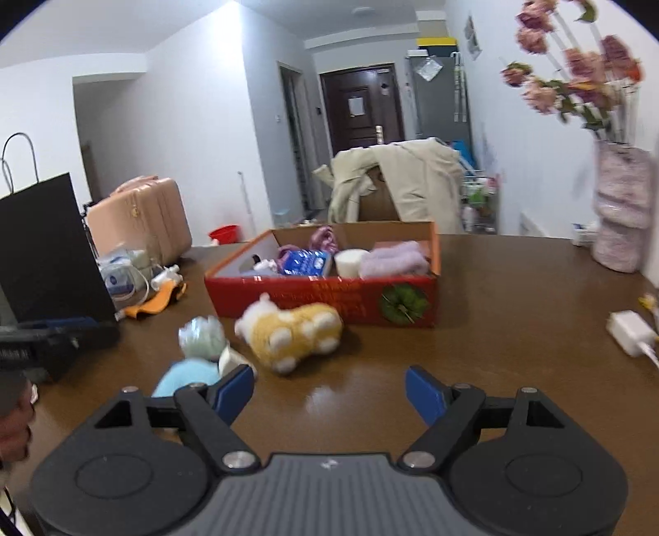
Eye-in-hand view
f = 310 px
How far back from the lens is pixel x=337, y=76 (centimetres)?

~376.5 centimetres

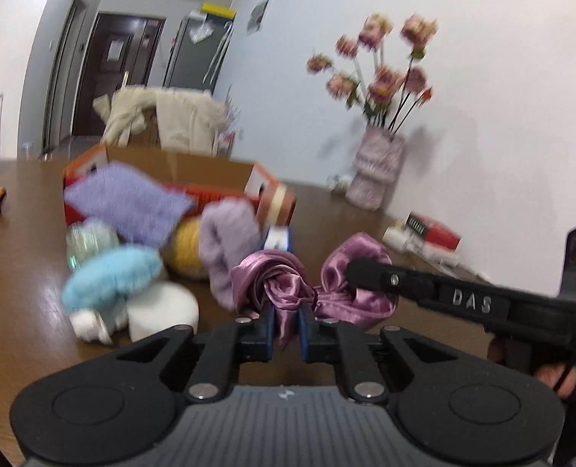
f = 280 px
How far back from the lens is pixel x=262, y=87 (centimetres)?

~166.4 centimetres

